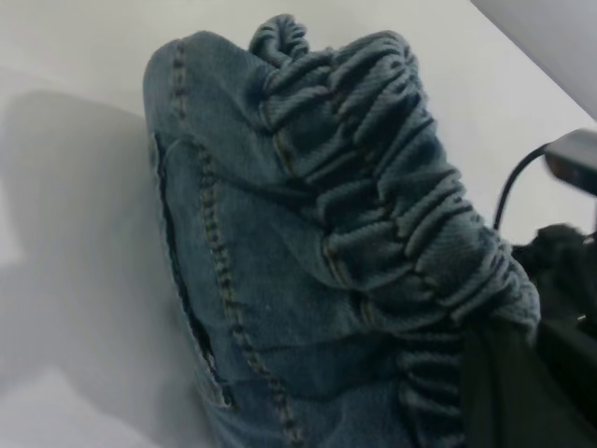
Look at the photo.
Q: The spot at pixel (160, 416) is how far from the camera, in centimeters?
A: 32.0 cm.
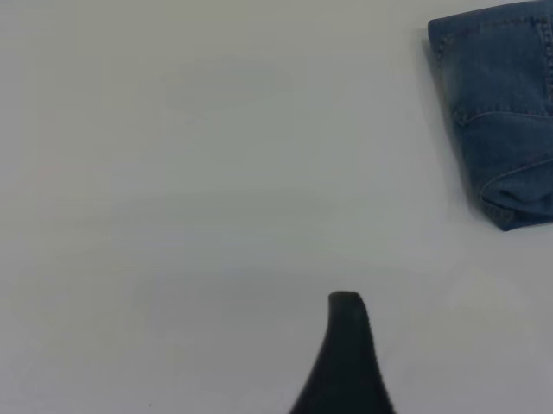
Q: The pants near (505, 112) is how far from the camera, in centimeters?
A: 50.1 cm.
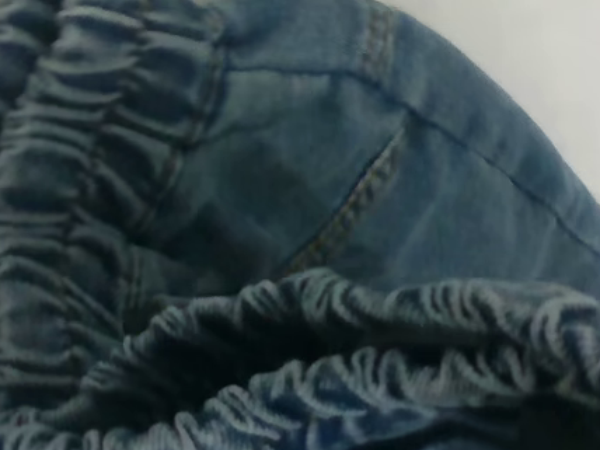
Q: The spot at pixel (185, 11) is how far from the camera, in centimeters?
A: 18.3 cm.
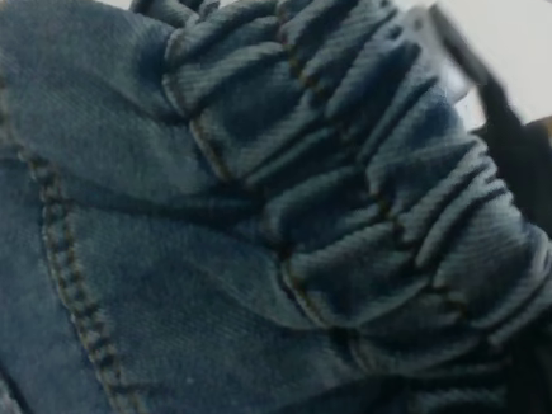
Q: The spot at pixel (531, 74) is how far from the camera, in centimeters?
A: 68.6 cm.
